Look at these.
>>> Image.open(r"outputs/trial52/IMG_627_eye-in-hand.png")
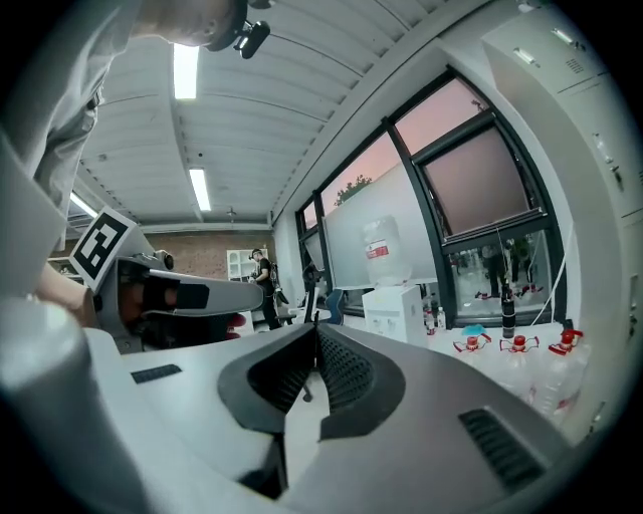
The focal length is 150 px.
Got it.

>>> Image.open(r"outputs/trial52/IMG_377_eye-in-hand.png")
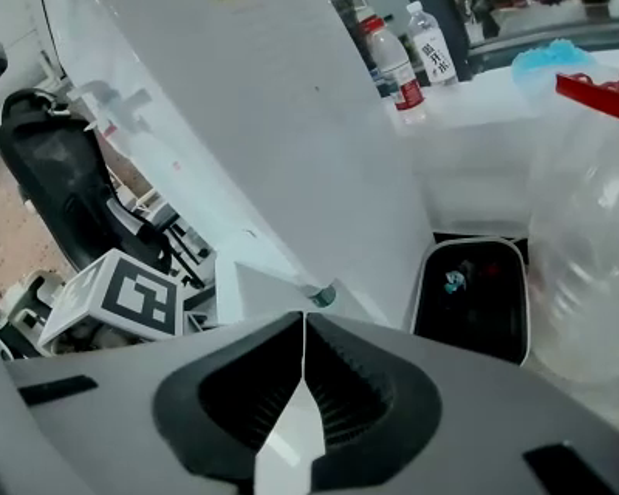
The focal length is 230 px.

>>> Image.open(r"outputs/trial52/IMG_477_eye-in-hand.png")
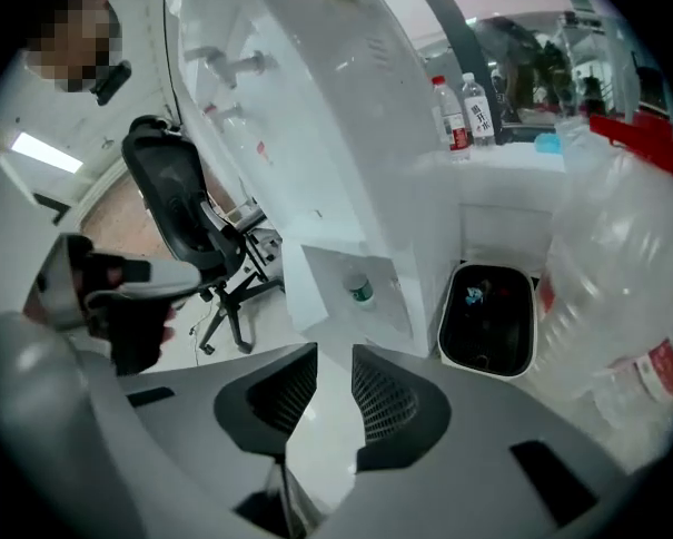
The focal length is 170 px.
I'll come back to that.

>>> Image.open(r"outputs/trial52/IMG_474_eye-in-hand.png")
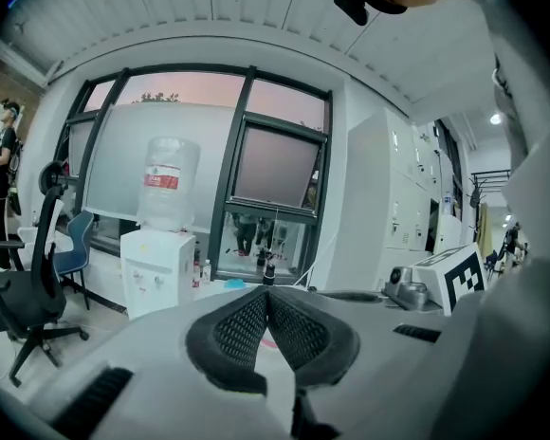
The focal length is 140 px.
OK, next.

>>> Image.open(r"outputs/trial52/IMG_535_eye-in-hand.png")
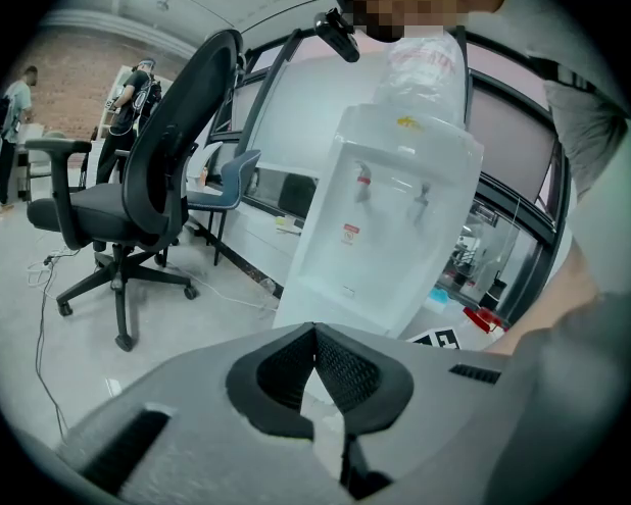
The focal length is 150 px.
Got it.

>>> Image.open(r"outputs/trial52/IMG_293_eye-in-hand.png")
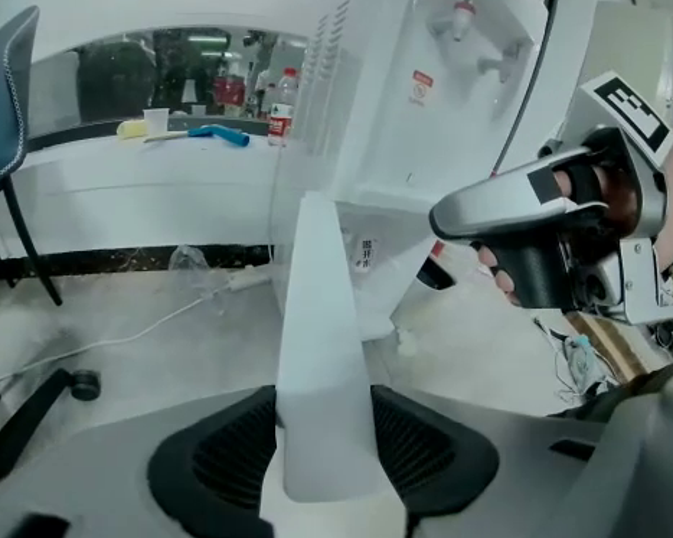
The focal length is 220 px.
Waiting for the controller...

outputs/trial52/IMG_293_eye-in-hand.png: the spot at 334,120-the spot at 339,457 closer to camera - the spot at 339,457
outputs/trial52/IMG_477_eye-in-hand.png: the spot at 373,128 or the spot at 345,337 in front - the spot at 373,128
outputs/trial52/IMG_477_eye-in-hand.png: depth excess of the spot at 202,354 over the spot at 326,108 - 0.78 metres
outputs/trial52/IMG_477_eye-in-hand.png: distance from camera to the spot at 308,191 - 0.23 metres
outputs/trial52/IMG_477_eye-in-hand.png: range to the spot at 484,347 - 0.25 metres
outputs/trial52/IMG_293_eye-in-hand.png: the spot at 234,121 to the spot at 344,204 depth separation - 0.36 metres
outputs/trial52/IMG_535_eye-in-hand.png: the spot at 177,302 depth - 0.57 metres
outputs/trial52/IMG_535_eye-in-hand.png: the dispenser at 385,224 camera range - 0.30 metres
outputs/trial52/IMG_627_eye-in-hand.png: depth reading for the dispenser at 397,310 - 0.77 metres
